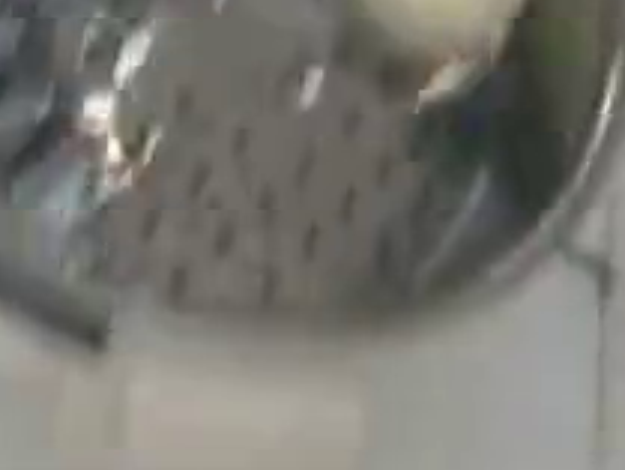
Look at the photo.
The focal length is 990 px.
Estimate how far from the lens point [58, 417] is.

455 mm.

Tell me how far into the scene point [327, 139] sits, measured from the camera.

389 mm.

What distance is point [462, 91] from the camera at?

410 mm.

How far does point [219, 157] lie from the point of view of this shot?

365 mm.

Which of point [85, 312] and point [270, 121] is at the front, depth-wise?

Point [85, 312].

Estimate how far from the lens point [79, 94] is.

342 mm.

